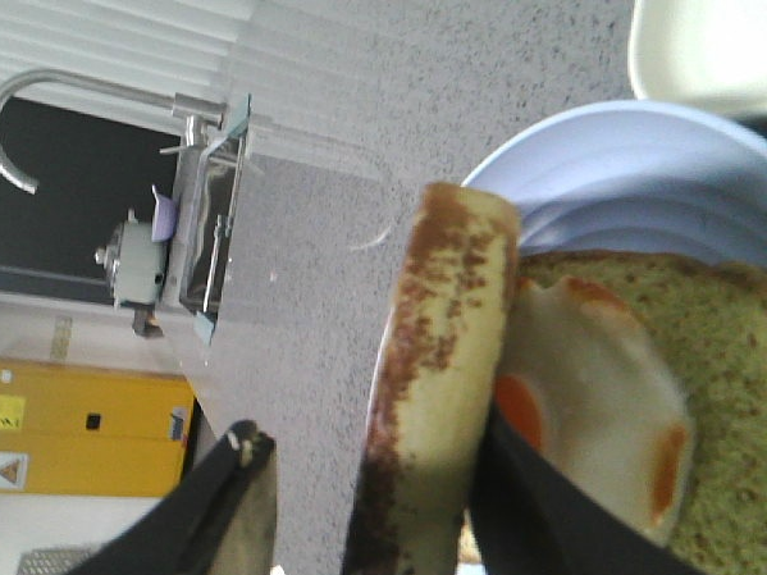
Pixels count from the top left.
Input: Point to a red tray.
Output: This photo doesn't show any red tray.
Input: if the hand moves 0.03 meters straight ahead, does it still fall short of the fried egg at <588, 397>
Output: yes
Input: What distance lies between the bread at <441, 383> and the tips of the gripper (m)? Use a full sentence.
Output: The bread at <441, 383> lies roughly 0.030 meters from the fingertips.
